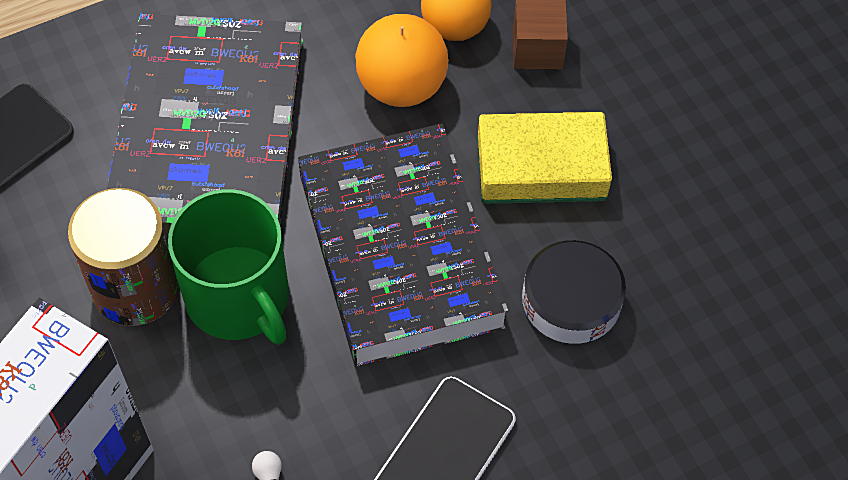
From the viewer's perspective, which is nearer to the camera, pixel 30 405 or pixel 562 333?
pixel 30 405

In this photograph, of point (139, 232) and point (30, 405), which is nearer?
point (30, 405)

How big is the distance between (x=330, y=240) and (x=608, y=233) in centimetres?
24.6

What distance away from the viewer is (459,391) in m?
1.181

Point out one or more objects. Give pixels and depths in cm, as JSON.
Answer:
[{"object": "book", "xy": [207, 110], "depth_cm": 129.1}, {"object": "block", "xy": [539, 34], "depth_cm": 131.3}]

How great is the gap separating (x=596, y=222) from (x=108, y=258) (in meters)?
0.427

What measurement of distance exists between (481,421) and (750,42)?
1.549ft

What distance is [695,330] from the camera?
4.004ft

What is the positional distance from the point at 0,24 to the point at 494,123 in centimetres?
129.3

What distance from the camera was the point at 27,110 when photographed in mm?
1308

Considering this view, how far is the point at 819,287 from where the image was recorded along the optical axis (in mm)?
1243

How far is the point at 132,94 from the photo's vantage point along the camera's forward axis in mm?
1298

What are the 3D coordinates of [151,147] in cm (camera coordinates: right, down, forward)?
(-24.1, -8.2, 127.1)

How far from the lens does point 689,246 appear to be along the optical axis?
1260mm

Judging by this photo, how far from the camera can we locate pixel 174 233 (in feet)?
3.789

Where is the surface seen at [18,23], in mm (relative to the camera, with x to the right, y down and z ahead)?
(-651, -348, 2308)

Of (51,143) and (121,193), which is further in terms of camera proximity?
(51,143)

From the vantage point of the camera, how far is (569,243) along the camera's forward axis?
4.001 feet
